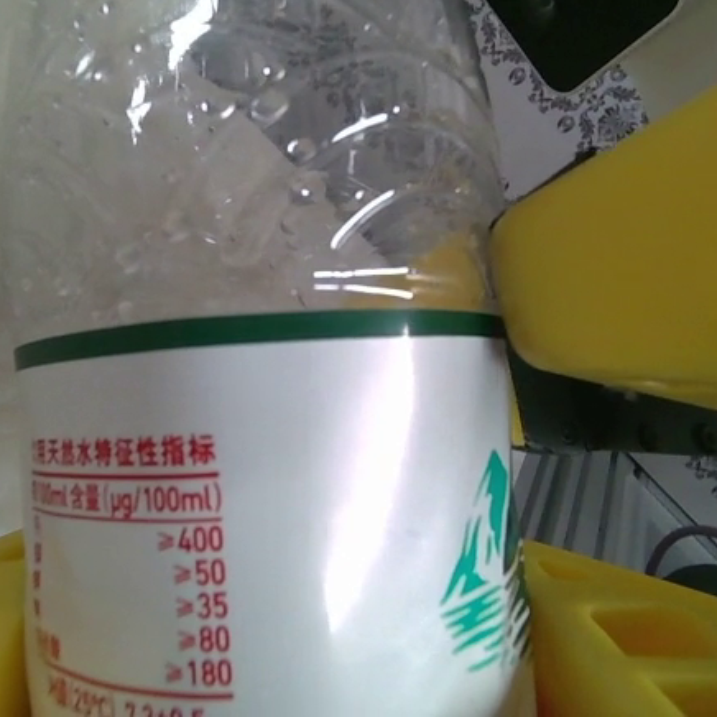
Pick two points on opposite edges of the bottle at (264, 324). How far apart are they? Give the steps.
Physical span ≈ 4.7 cm
Edge pixels: (19, 337), (494, 313)
Apparent span = √((494 − 19)² + (337 − 313)²) = 476 px
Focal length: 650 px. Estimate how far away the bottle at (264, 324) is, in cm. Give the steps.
Distance from the camera = focal length × physical span / apparent span = 650 × 4.7 / 476 = 6.4 cm
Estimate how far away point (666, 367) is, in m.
0.052
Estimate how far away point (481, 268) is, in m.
0.064
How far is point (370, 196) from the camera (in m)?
0.062
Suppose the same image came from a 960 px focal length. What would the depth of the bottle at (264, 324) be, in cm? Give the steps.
Distance from the camera = focal length × physical span / apparent span = 960 × 4.7 / 476 = 9.5 cm
